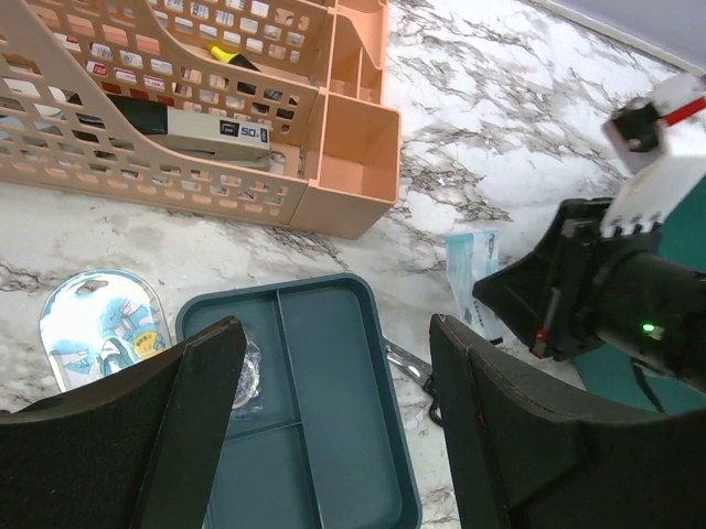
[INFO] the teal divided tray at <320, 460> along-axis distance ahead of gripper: 2.3 centimeters
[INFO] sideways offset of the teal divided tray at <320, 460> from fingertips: Left by 2.2 centimeters
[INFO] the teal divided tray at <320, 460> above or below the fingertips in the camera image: Below
